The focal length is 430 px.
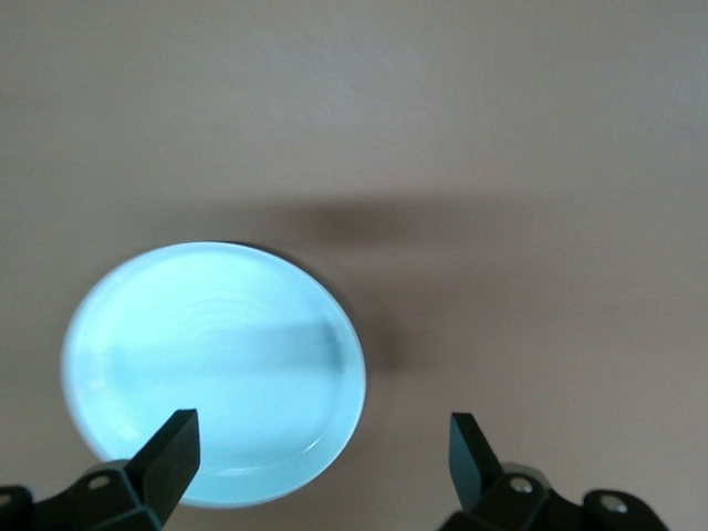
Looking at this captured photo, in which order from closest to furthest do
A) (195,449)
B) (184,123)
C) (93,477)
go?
(93,477) < (195,449) < (184,123)

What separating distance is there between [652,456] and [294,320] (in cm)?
28.2

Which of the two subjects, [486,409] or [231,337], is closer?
[231,337]

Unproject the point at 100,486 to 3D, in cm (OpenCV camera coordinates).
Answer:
(-6.1, 5.2, 10.1)

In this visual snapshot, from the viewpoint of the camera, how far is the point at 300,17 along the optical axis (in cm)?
23.3

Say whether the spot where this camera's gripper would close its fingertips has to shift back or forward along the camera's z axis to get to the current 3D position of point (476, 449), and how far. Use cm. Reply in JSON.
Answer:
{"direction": "back", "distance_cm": 4.2}

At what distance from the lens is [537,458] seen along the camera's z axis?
0.309m

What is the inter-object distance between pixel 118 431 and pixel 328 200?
209mm

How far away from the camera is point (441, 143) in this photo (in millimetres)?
253

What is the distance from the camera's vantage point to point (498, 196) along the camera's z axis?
0.262 metres

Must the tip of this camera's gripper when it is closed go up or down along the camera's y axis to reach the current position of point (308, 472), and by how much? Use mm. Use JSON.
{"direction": "down", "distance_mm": 81}

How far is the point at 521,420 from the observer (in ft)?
0.988

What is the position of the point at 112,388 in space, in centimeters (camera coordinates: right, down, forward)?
(-16.1, 8.0, 28.0)

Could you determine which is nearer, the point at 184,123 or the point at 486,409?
the point at 184,123

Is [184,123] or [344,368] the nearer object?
[184,123]

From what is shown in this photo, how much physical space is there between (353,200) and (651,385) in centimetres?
24.7

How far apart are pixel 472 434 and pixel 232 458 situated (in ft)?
0.726

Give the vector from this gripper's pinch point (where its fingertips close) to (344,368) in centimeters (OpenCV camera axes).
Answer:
(0.3, 0.7, 11.7)

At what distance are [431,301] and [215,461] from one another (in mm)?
187

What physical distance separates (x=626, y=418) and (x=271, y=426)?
0.829 ft

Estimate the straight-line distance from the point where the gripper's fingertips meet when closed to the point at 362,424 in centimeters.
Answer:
14.2

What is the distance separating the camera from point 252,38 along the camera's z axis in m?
0.235

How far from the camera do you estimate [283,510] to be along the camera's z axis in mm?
311

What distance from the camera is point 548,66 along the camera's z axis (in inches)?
9.64

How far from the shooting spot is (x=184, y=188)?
0.253m

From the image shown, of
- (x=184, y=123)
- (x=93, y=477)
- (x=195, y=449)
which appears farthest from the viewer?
(x=184, y=123)

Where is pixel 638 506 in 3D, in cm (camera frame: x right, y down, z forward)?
(6.3, 5.3, 9.4)
